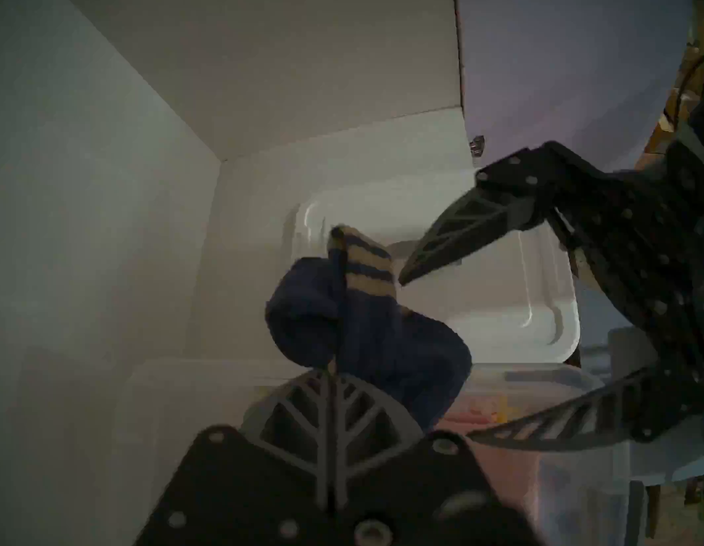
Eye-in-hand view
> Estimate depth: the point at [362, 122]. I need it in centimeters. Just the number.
62.2
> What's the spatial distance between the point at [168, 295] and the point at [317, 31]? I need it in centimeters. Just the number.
49.4
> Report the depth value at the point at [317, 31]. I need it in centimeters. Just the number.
45.5
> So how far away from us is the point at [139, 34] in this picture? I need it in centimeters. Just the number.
42.5
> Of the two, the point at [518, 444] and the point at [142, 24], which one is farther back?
point at [142, 24]
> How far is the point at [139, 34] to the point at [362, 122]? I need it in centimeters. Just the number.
41.9
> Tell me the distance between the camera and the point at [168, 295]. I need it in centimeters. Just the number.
52.9
